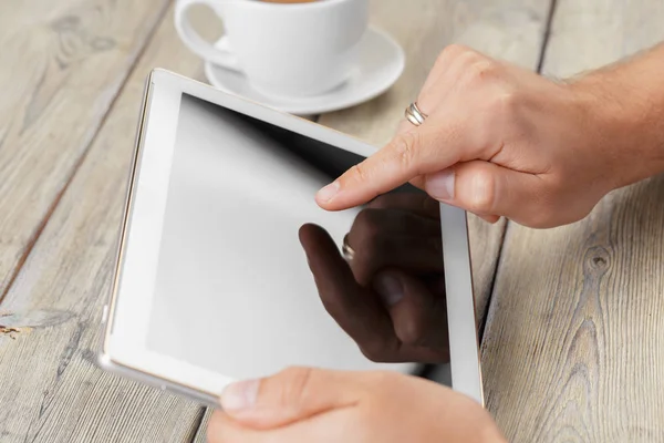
How far does the saucer at [342, 96] extend at its longest? [cm] No need to be exact.
15

Tell me the distance between the camera and the saucer at [342, 96]. [cm] No need to be exact.
98

Could a parallel gripper set to 30 centimeters close around the white tablet at [256, 259]?
Yes.

